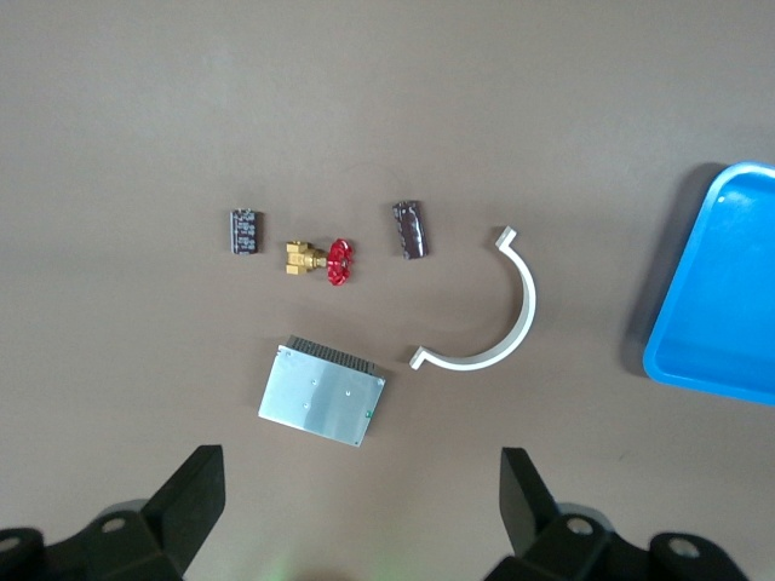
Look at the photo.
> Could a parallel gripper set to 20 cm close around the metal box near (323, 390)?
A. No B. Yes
B. Yes
